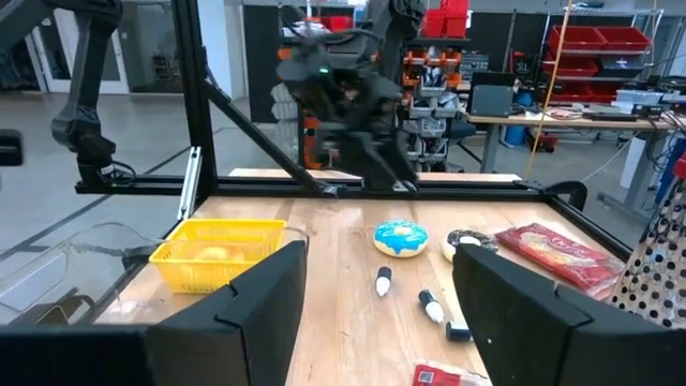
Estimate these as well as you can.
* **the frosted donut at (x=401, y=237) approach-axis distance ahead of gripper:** 38 cm
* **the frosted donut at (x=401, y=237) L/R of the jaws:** right
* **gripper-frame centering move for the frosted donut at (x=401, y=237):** right by 8 cm; down by 19 cm
